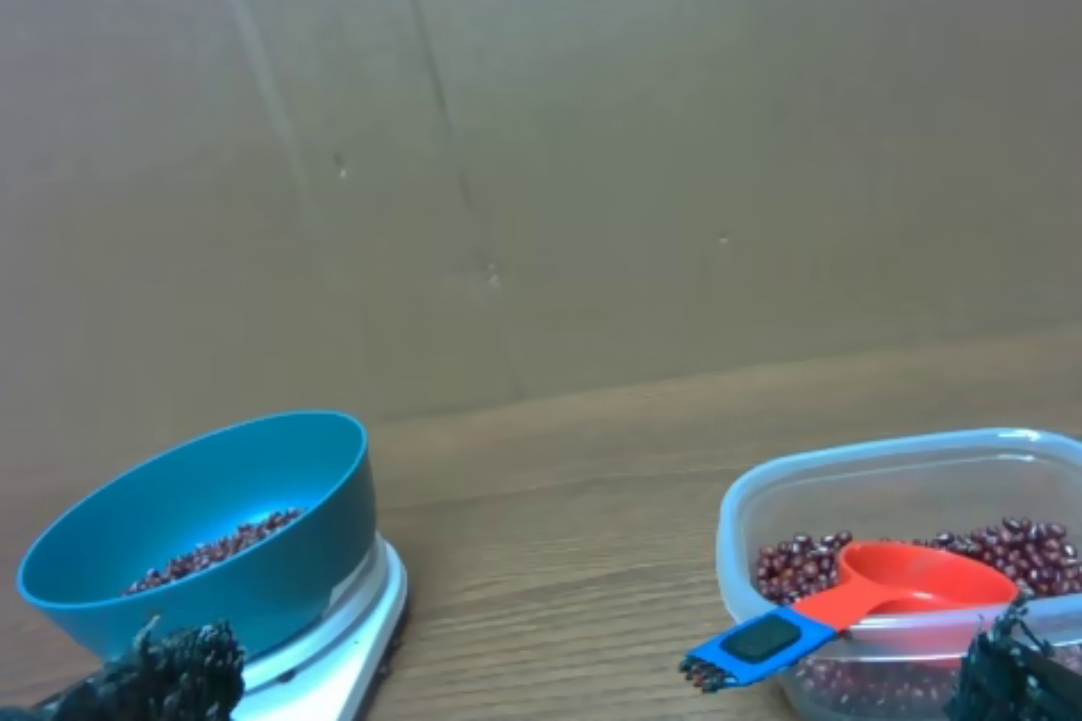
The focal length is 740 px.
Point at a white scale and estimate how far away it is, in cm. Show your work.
Position in the image: (308, 683)
Opposite edges: (264, 655), (362, 702)
Size in pixels = sqrt((362 - 264)^2 + (702 - 655)^2) = 109 px
Physical size: about 5.2 cm
Depth = focal length * physical size / size in pixels = 740 * 5.2 / 109 = 35.3 cm
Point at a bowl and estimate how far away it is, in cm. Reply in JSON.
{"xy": [283, 460], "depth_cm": 44.5}
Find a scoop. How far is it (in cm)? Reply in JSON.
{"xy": [905, 578], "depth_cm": 28.2}
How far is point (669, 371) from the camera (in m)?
0.635
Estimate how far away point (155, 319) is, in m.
0.674
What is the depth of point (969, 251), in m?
0.563
